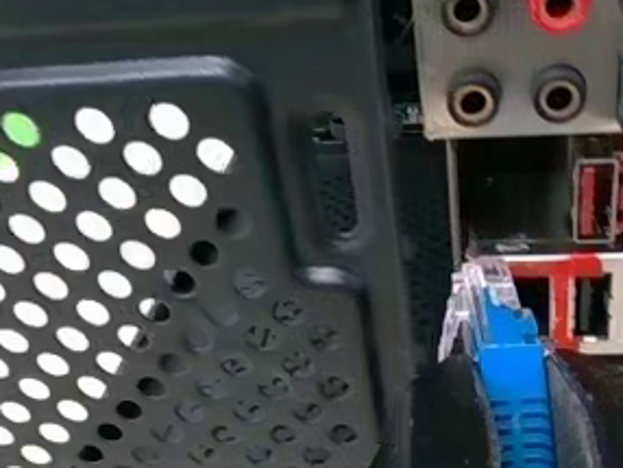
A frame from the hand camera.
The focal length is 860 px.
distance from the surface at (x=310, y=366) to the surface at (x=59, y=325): 1.7 inches.
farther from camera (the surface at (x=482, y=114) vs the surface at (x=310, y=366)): The surface at (x=310, y=366).
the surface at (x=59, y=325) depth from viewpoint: 5.9 inches.
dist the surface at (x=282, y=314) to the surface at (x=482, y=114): 1.9 inches.
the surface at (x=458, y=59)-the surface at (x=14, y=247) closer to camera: The surface at (x=458, y=59).
